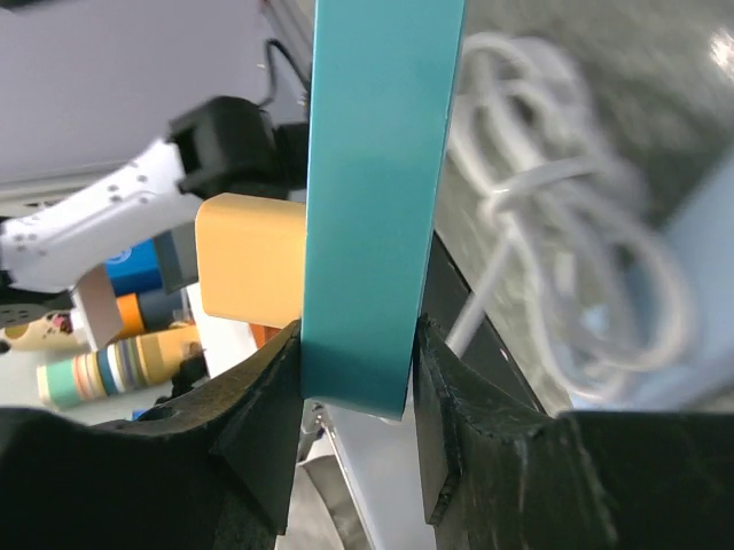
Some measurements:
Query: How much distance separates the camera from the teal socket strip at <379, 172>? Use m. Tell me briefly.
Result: In this image, the depth of the teal socket strip at <379, 172> is roughly 0.107 metres.
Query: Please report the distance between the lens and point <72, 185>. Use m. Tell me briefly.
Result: Point <72, 185> appears at a camera distance of 0.624 metres.
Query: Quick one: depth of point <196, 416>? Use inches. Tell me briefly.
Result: Point <196, 416> sits 2.8 inches from the camera.
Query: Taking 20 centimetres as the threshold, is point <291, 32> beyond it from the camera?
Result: yes
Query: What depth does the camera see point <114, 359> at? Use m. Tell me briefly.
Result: Looking through the camera, point <114, 359> is about 2.371 metres away.
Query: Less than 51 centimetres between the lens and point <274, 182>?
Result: yes
